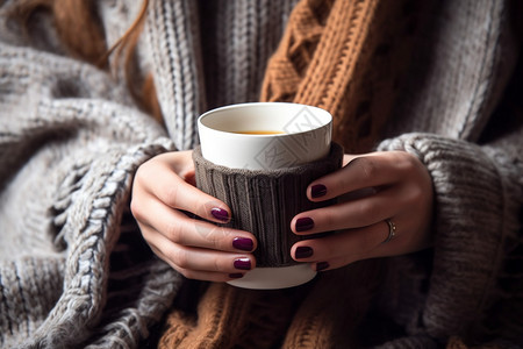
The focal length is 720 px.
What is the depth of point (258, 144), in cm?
44.9
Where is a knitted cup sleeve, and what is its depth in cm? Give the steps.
Location: (266, 200)
Edge pixels: (196, 185), (331, 204)
Apparent size = √((331 − 196)² + (204 − 185)²) = 136 px
Actual size ≈ 8.8 cm
Distance from the camera = focal length × actual size ÷ apparent size = 720 × 8.8 ÷ 136 = 46.6 cm
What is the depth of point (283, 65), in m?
0.658
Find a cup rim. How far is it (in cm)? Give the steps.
Location: (262, 105)
Edge pixels: (198, 120), (331, 118)
Apparent size = √((331 − 198)² + (120 − 118)²) = 133 px
Actual size ≈ 8.9 cm
Distance from the camera = focal length × actual size ÷ apparent size = 720 × 8.9 ÷ 133 = 48.2 cm
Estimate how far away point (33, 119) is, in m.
0.696
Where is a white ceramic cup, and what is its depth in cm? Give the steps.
Location: (267, 156)
Edge pixels: (260, 102), (279, 286)
Apparent size = √((279 − 260)² + (286 − 102)²) = 185 px
Actual size ≈ 12.0 cm
Distance from the camera = focal length × actual size ÷ apparent size = 720 × 12.0 ÷ 185 = 46.7 cm
